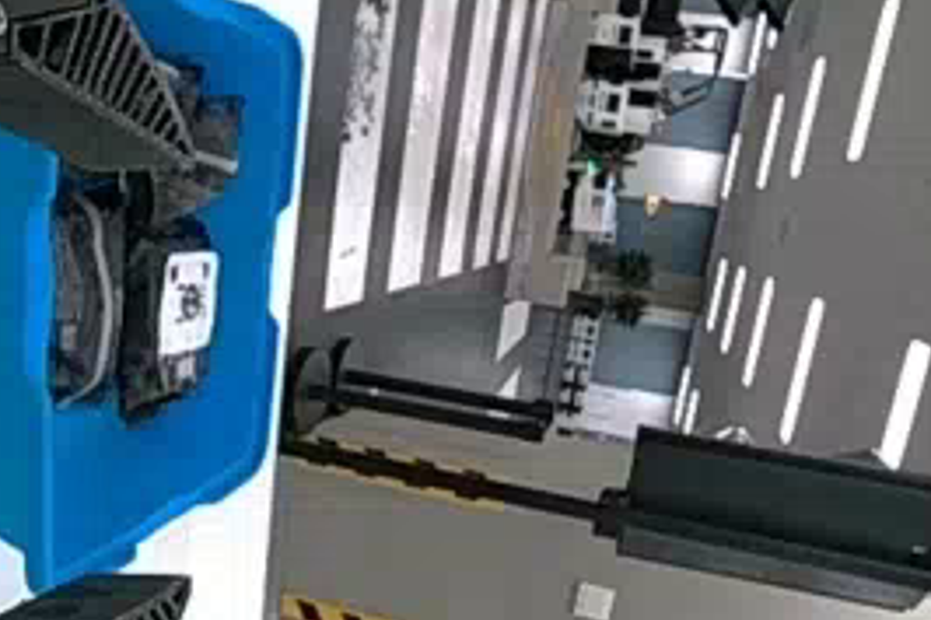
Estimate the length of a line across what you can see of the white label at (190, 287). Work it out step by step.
Real size ≈ 6.5 cm
Opposite edges: (185, 350), (193, 252)
Size in the image = √((193 − 185)² + (350 − 252)²) = 98 px
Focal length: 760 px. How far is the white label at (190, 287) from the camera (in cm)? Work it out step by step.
Distance = focal length × real size / size in the image = 760 × 6.5 / 98 = 50.4 cm
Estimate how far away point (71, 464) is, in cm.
46.7
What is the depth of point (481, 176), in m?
4.924
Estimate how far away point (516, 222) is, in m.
6.779
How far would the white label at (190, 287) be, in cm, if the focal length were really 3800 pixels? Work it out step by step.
Distance = focal length × real size / size in the image = 3800 × 6.5 / 98 = 252.0 cm
